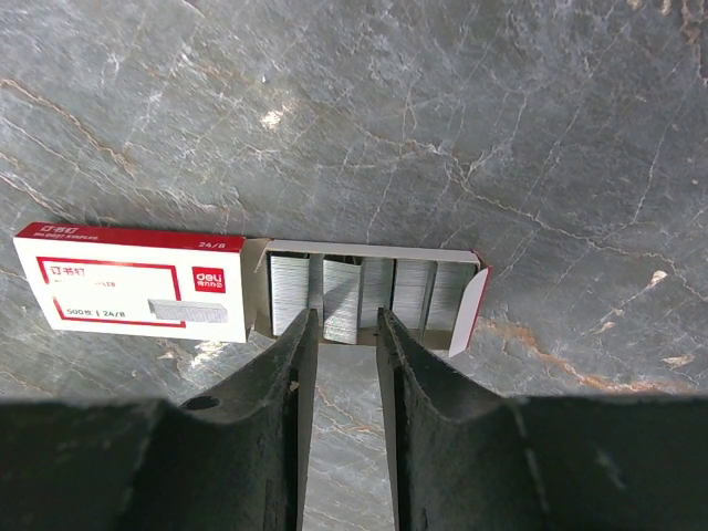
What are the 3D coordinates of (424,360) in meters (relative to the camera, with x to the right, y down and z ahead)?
(0.016, 0.021, 0.099)

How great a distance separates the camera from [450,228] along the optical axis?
13.8 centimetres

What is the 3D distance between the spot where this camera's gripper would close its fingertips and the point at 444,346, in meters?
0.043

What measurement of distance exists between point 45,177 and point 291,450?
11.6 cm

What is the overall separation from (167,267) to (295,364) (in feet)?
0.208

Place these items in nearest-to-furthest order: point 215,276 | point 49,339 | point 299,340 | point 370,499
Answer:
point 299,340, point 215,276, point 49,339, point 370,499

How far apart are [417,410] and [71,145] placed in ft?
0.408

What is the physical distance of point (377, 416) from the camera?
20.0 centimetres

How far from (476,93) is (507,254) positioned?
0.055m

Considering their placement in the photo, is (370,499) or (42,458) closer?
(42,458)

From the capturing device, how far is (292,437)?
86mm

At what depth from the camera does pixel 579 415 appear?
0.111 ft

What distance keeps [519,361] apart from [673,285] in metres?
0.060

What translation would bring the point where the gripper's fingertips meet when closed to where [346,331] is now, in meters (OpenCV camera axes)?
(0.000, 0.006, 0.013)

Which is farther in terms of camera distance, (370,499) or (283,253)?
(370,499)

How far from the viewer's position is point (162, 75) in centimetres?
11.3

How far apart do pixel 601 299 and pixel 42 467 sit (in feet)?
0.539

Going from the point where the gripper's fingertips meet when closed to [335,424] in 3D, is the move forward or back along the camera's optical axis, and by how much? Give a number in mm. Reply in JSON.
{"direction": "forward", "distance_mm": 56}

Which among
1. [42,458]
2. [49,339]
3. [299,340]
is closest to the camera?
[42,458]

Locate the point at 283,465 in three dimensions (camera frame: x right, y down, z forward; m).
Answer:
(-0.012, 0.035, 0.075)

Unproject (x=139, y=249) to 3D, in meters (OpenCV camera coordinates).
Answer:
(-0.065, -0.005, 0.133)

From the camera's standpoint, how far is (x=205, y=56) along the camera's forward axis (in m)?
0.110

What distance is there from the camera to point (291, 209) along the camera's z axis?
0.447ft

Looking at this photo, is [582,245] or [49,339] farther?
[49,339]

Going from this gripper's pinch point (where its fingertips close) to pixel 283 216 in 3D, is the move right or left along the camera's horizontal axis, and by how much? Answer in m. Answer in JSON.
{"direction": "left", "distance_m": 0.019}

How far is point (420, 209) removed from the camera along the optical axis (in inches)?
5.29

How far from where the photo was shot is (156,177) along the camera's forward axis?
0.131 metres
